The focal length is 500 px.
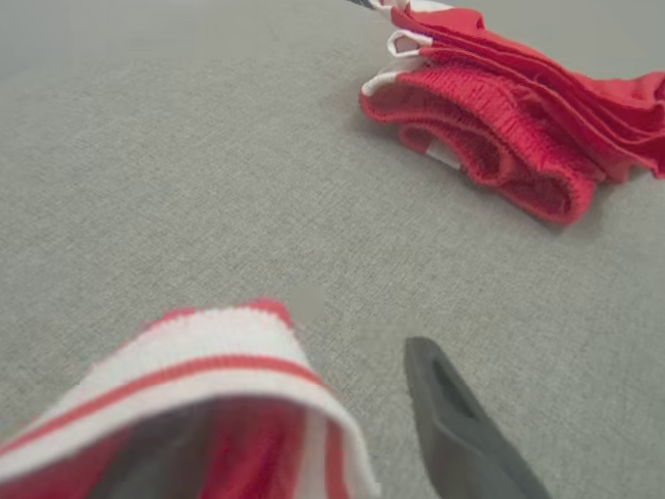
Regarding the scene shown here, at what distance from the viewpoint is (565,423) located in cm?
17.8

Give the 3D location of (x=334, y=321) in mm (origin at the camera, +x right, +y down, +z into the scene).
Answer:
(0, 27, 186)

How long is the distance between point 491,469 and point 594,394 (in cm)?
14.6

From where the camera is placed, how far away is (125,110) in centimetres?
26.4

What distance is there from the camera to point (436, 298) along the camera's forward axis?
0.20m

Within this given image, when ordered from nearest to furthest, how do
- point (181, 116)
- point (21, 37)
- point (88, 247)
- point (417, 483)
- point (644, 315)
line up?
point (417, 483) < point (88, 247) < point (644, 315) < point (181, 116) < point (21, 37)

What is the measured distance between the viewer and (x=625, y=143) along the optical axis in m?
0.23

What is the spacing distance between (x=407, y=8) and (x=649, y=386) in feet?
0.67

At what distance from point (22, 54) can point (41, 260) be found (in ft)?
1.70

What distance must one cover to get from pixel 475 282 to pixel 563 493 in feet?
0.29

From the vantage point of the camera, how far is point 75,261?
0.18 meters

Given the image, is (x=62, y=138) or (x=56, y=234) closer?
(x=56, y=234)

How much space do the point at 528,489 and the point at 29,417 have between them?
0.14m

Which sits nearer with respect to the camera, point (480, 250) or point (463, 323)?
point (463, 323)

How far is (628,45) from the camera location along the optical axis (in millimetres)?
890

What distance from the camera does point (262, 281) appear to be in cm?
19.4

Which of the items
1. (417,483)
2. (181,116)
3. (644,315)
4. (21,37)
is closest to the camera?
(417,483)

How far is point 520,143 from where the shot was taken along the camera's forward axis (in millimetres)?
235

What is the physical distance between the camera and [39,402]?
0.475ft

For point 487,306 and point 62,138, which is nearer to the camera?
point 487,306

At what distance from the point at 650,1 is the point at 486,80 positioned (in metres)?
0.81

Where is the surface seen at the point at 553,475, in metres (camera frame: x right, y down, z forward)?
(0.075, 0.077, 0.163)

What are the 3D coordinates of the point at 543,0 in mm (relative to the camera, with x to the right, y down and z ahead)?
(359, -424, 916)
